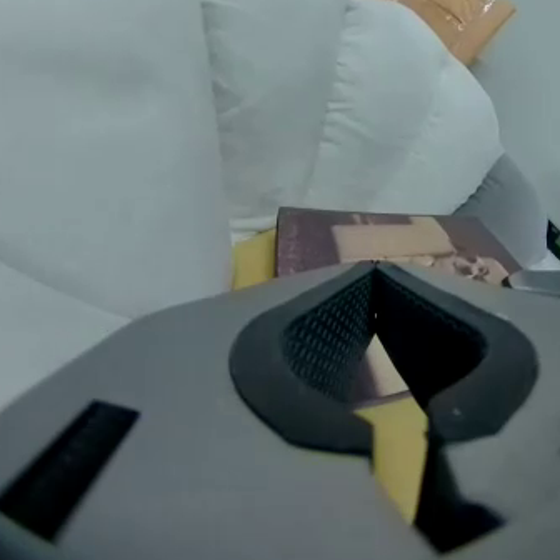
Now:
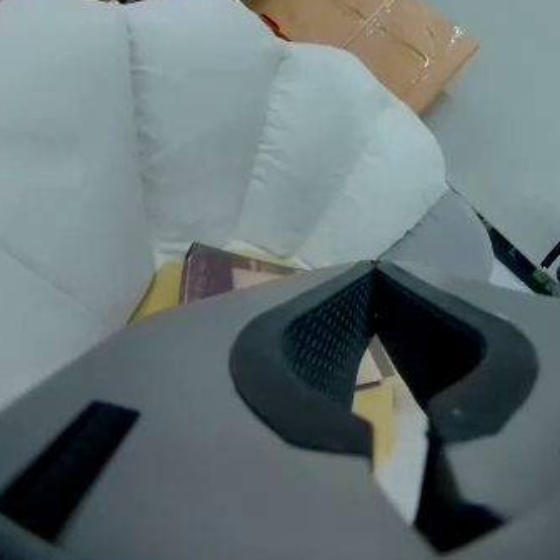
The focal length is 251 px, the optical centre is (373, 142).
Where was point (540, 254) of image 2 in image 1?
out of view
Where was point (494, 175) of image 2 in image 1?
[525, 142]
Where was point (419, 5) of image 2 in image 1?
out of view
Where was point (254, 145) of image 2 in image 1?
[324, 103]
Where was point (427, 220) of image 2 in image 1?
[488, 183]
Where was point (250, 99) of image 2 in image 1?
[323, 49]
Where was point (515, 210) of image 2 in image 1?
[546, 178]
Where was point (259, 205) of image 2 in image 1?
[328, 170]
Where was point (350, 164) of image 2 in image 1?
[418, 124]
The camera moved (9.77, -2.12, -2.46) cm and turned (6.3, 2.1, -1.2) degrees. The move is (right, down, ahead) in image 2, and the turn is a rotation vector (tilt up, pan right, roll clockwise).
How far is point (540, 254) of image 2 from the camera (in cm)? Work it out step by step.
In image 1: out of view, so can't triangulate
Depth by eye ≈ 99.6 cm
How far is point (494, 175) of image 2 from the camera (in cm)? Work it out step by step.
In image 1: (525, 142)
Lens distortion: too large to triangulate
Depth by eye ≈ 108.0 cm
